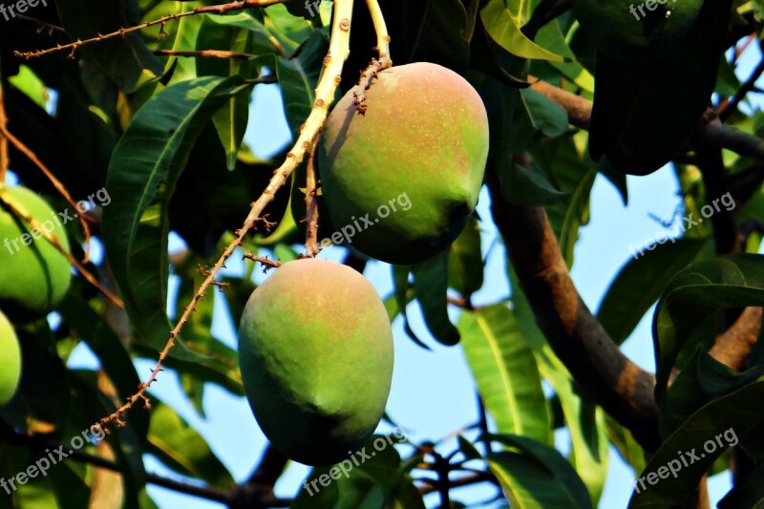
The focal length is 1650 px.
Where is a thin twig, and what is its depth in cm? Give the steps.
Location: (311, 206)
Endpoints: (310, 257), (314, 139)
Size in the image = √((314 − 310)² + (257 − 139)²) = 118 px
Actual size ≈ 5.8 cm
Depth = focal length × actual size / size in the image = 1650 × 5.8 / 118 = 81.1 cm
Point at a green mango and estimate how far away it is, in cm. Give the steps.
Location: (315, 360)
Endpoints: (311, 259), (321, 465)
Size in the image = √((321 − 311)² + (465 − 259)²) = 206 px
Actual size ≈ 9.7 cm
Depth = focal length × actual size / size in the image = 1650 × 9.7 / 206 = 77.7 cm
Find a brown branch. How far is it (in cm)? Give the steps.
Location: (574, 322)
Endpoints: (488, 177), (654, 450)
Size in the image = √((654 − 488)² + (450 − 177)²) = 320 px
Actual size ≈ 23.5 cm
Depth = focal length × actual size / size in the image = 1650 × 23.5 / 320 = 121.2 cm
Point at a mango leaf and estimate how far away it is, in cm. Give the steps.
Location: (153, 195)
Endpoints: (132, 321), (178, 84)
Size in the image = √((178 − 132)² + (321 − 84)²) = 241 px
Actual size ≈ 14.9 cm
Depth = focal length × actual size / size in the image = 1650 × 14.9 / 241 = 102.0 cm
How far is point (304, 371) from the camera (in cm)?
76.0
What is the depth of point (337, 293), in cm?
78.1
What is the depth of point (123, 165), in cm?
101.1
